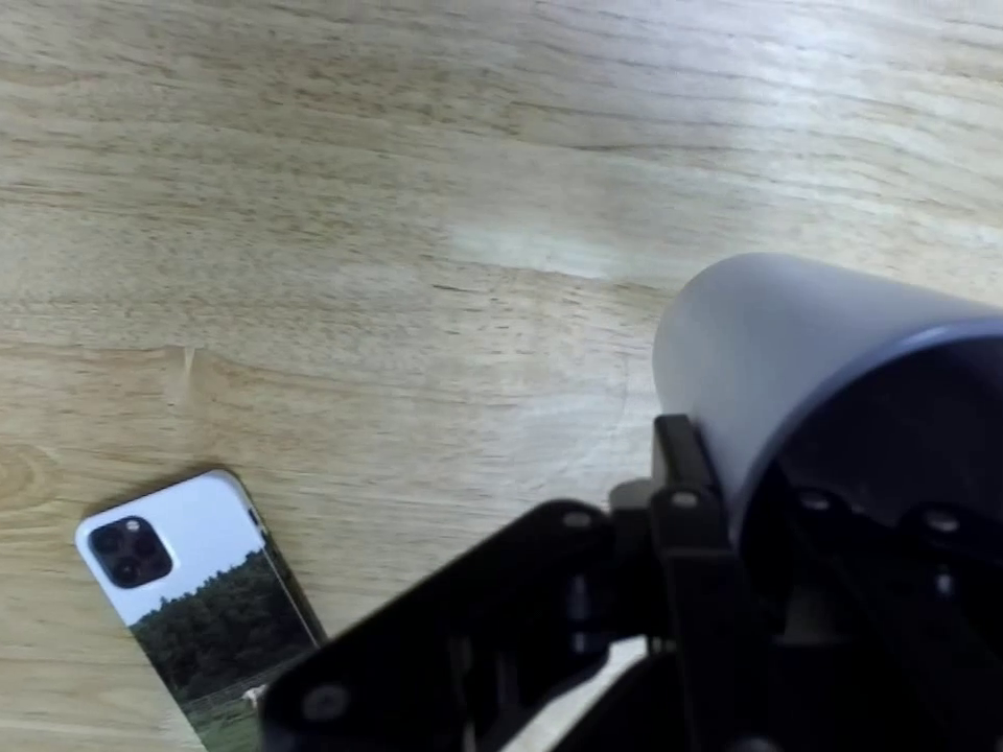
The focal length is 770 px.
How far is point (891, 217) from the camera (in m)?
0.33
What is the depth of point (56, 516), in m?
0.34
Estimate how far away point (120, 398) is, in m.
0.33
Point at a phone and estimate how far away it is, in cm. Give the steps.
Pixel: (184, 560)
Edge pixels: (144, 651), (284, 564)
Span in pixels = √((284 − 144)² + (651 − 564)²) = 165 px
Real span ≈ 7.7 cm
Depth = focal length × real span ÷ span in pixels = 770 × 7.7 ÷ 165 = 35.9 cm
